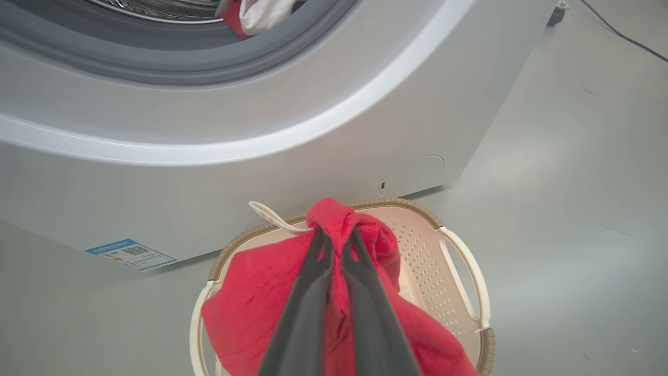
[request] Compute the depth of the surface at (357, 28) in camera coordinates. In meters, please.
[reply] 0.187 meters
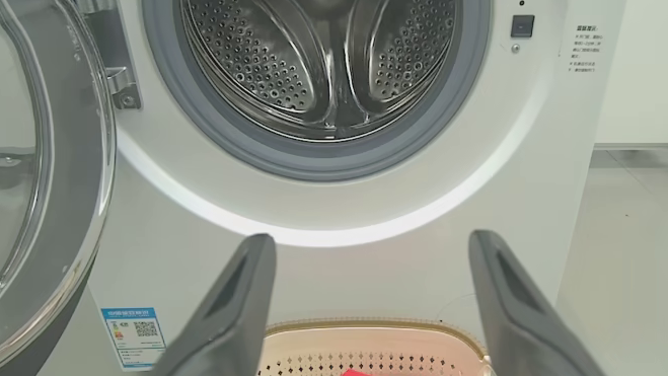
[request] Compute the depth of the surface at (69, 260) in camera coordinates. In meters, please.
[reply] 0.339 meters
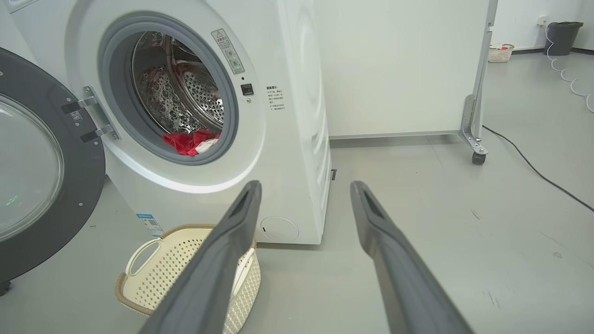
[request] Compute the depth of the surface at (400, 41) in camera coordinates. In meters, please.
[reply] 0.806 meters
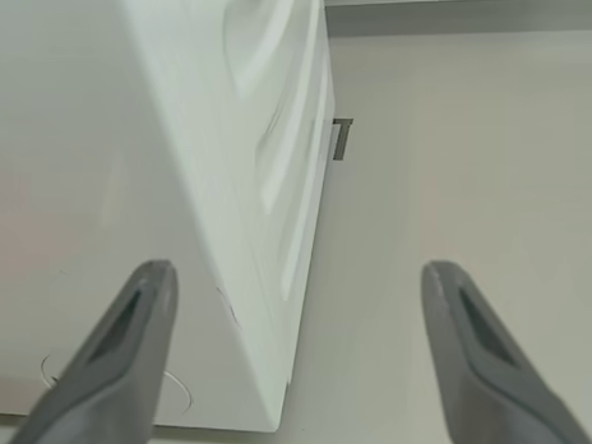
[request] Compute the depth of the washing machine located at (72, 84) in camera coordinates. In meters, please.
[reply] 0.255 meters
